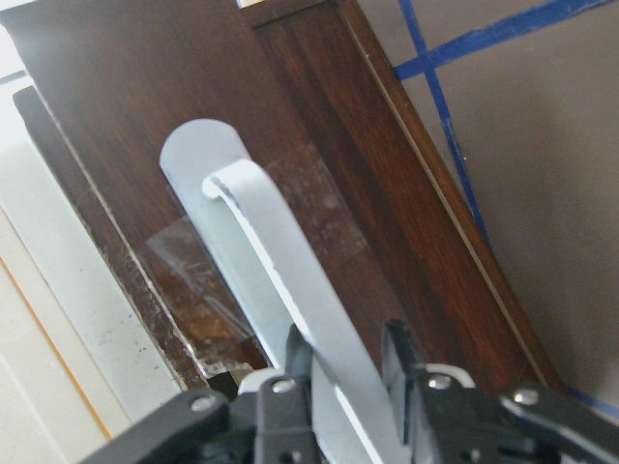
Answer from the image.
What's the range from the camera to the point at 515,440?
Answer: approximately 94 mm
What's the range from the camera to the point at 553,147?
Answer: approximately 217 mm
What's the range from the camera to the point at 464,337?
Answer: approximately 284 mm
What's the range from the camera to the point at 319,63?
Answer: approximately 278 mm
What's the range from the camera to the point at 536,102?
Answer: approximately 213 mm
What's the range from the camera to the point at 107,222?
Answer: approximately 234 mm
